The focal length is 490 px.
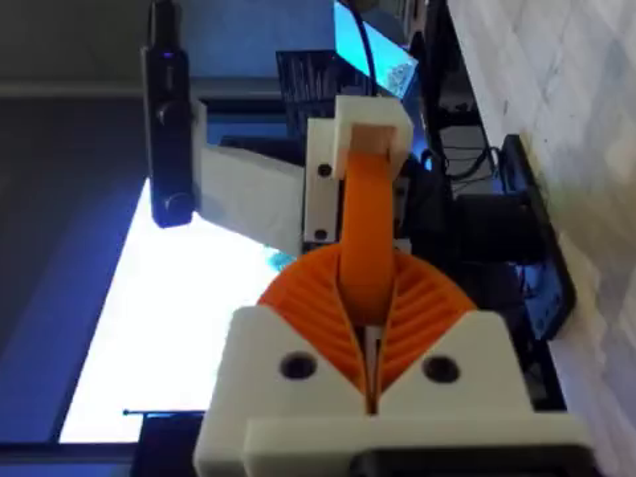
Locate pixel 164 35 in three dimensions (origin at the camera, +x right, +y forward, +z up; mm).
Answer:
(-99, 322, 133)

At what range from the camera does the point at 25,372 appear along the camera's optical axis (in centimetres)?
264.0

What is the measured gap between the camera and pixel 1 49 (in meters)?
3.59

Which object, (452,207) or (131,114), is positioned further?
(131,114)

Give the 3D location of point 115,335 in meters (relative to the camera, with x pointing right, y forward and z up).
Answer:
(-1.112, 2.786, -0.540)

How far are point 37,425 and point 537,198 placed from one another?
275.1 centimetres

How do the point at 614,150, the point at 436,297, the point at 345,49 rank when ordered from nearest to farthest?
the point at 436,297
the point at 614,150
the point at 345,49

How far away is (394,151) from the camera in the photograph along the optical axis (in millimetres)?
232

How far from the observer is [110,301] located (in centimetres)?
290.5

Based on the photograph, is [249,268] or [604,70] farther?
[249,268]

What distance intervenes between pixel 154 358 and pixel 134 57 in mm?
2171

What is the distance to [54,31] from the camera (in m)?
3.45

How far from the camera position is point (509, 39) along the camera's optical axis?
0.51 meters

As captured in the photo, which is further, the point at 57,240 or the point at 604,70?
the point at 57,240

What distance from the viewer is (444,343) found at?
12.6 cm

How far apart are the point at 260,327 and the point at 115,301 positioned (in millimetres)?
3016

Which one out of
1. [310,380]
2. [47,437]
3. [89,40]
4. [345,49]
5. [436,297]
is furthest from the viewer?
[89,40]

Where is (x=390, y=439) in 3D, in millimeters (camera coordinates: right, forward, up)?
(14, 94, -39)

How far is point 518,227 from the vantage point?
41.2cm

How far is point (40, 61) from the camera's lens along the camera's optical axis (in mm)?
3648

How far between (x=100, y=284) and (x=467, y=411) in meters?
3.12

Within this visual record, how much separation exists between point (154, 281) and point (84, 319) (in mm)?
415

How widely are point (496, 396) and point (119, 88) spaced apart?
413.8cm
